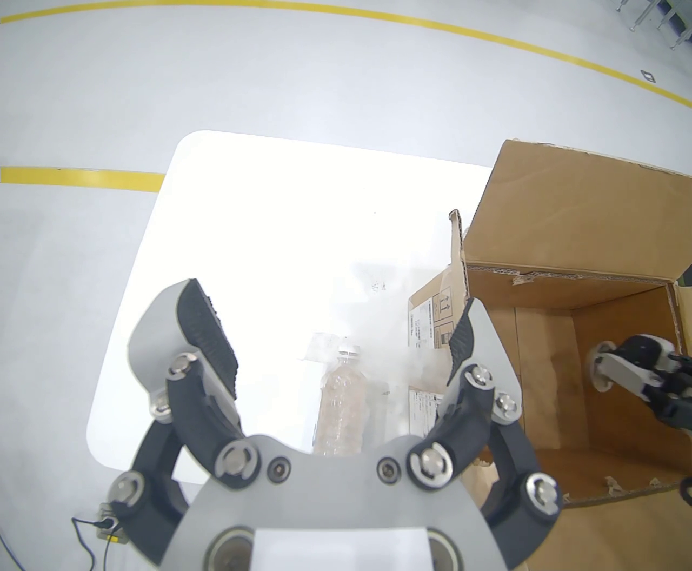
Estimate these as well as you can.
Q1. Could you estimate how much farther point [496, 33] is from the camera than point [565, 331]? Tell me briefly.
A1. Approximately 112.8 centimeters.

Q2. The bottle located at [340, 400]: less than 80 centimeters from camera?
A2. Yes.

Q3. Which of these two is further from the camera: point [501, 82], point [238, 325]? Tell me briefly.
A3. Point [501, 82] lies farther out.

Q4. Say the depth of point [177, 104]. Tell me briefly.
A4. The camera is 127.2 centimeters from point [177, 104].

